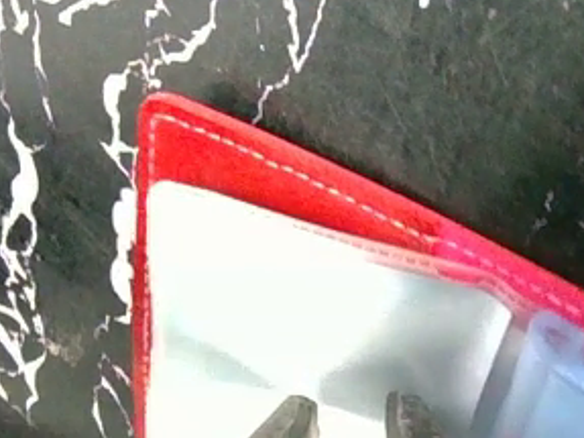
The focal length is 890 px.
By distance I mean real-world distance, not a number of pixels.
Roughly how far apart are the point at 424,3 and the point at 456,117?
0.053 ft

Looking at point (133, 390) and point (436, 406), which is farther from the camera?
point (133, 390)

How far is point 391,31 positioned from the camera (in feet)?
0.42

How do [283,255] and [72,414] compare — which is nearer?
[283,255]

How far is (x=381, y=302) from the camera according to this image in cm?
14.3

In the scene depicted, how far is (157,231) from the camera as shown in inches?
6.75

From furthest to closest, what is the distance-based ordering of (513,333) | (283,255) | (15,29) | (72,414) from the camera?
(72,414) → (15,29) → (283,255) → (513,333)

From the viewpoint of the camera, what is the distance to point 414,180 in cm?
13.5

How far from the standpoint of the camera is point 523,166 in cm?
12.2

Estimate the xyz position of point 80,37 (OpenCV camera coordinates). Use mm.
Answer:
(-39, -34, 176)

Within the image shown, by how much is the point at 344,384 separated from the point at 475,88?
58 millimetres

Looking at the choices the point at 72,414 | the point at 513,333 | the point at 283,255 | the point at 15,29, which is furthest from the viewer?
the point at 72,414

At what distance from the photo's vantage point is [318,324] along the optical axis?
153 millimetres

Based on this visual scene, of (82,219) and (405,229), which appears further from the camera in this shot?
(82,219)

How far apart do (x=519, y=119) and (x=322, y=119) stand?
0.04 m

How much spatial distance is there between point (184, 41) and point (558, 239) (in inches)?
2.92

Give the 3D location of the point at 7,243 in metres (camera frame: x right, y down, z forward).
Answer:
(-0.068, 0.007, 0.223)

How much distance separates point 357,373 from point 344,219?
2.7cm

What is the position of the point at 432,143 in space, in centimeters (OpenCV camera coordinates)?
(2.1, -1.1, 13.1)

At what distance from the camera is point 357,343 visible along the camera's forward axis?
0.15m

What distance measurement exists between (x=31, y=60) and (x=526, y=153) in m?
0.11

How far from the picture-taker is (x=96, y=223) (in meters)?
0.20

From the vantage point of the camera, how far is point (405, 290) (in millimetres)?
138
